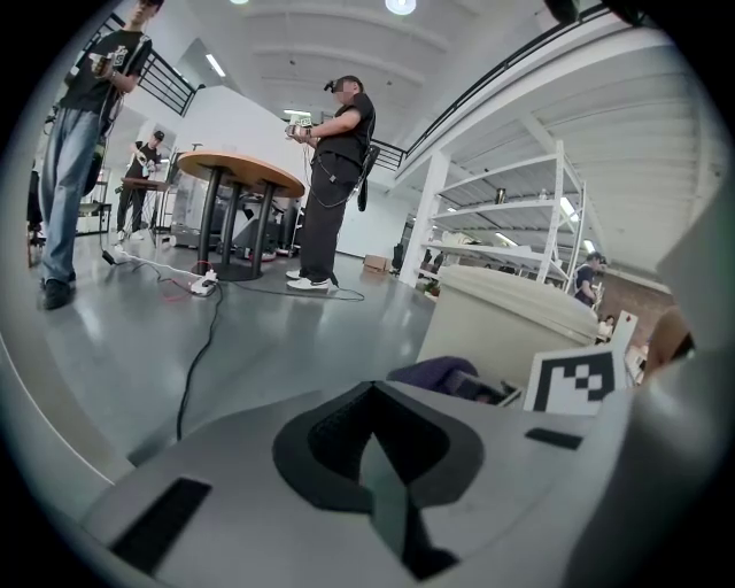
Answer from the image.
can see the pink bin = N
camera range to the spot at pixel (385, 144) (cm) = 407.7
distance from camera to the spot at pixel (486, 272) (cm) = 23.4
